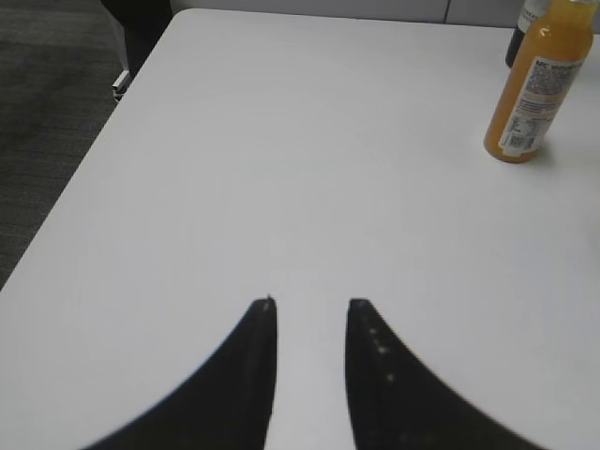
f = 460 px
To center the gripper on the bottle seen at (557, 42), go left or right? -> right
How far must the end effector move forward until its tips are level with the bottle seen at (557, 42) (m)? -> 0.310 metres
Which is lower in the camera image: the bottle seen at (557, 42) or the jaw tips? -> the jaw tips
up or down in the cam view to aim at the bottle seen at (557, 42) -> up
